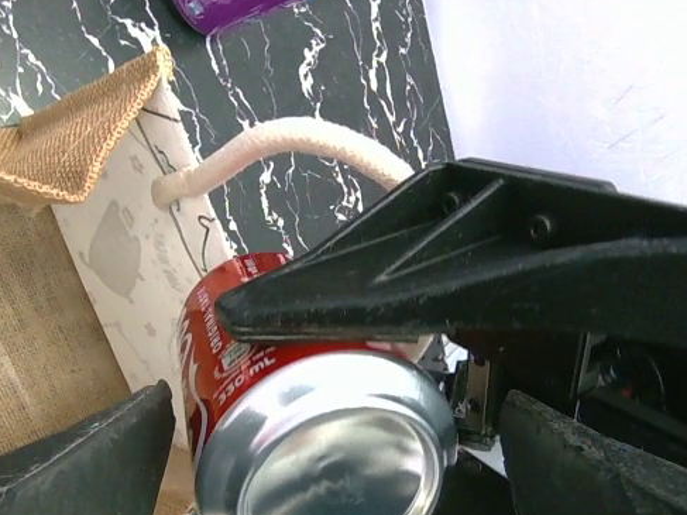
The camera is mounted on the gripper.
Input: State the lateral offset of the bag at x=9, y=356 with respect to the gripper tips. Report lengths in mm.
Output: Maybe 184 mm to the left.
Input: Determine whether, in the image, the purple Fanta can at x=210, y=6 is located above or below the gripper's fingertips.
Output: The purple Fanta can at x=210, y=6 appears above the gripper's fingertips in the image.
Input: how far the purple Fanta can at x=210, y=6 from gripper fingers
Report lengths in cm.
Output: About 33 cm.
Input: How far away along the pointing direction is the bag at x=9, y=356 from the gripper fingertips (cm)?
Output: That'd be 10 cm.
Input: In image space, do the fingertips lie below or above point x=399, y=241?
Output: In the photo, the fingertips are below point x=399, y=241.
